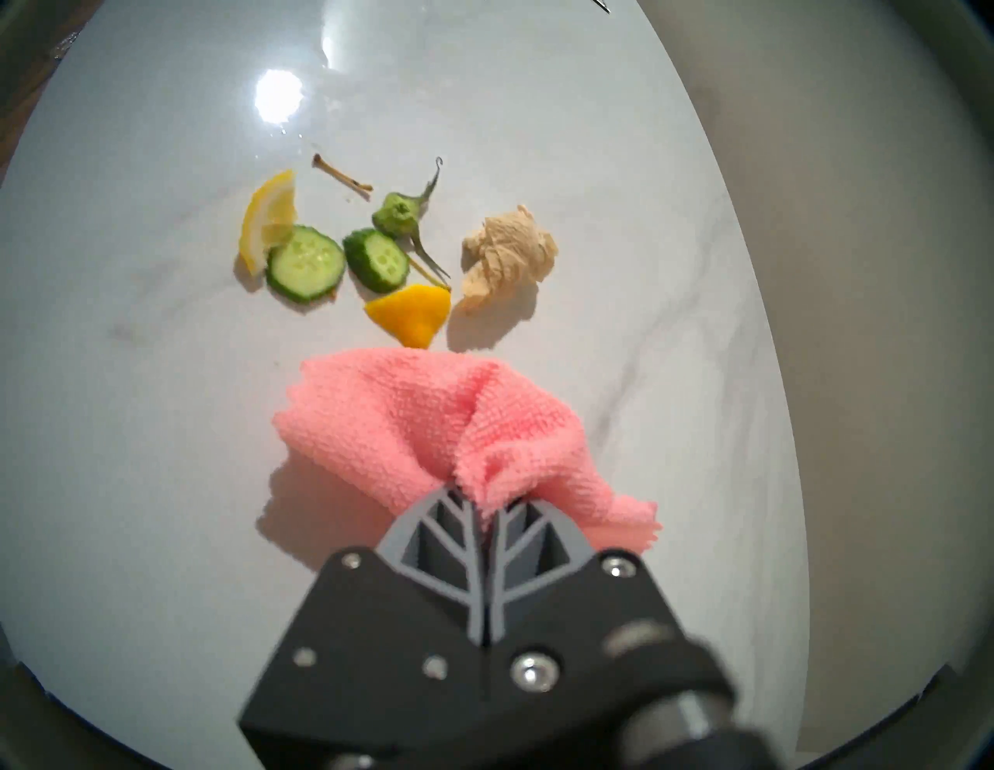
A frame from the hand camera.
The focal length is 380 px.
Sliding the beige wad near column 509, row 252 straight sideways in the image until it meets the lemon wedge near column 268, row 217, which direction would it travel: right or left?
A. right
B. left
B. left
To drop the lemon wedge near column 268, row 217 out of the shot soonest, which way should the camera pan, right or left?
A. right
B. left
A. right
